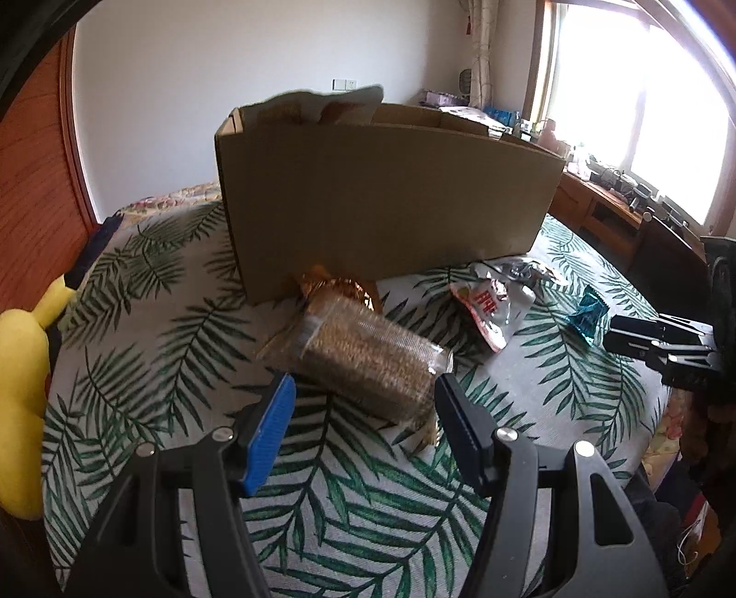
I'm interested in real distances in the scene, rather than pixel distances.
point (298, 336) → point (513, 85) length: 222.4 centimetres.
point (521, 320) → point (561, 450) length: 16.0 centimetres.
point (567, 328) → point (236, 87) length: 202.4 centimetres.
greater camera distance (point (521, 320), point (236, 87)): Point (236, 87).
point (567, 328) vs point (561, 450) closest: Point (561, 450).
